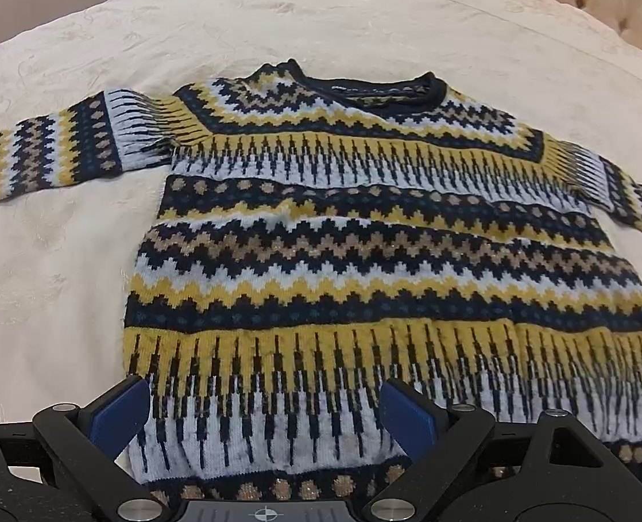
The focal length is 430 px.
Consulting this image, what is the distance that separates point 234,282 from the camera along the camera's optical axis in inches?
10.15

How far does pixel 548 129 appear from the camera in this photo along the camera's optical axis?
47.6cm

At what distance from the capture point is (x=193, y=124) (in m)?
0.380

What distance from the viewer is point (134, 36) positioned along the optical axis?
54.3 centimetres

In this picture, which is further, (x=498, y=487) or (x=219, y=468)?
(x=219, y=468)

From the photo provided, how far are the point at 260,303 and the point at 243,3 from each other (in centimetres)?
66.1

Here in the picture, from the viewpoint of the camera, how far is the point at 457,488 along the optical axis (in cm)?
7.1

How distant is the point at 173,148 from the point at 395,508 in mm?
340

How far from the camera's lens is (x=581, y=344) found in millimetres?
255

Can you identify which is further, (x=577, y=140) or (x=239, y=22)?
(x=239, y=22)

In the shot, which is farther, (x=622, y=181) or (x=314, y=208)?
(x=622, y=181)

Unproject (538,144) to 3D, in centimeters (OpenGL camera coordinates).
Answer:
(25.4, 13.6, -44.4)

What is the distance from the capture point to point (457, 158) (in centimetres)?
39.8

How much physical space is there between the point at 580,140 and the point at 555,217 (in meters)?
0.217

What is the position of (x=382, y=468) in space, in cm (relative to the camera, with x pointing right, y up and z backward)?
(3.2, -10.0, -19.4)

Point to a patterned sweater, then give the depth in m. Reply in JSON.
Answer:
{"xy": [385, 259], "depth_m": 0.284}

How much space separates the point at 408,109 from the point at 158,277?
326 mm

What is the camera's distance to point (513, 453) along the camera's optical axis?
8.6 centimetres
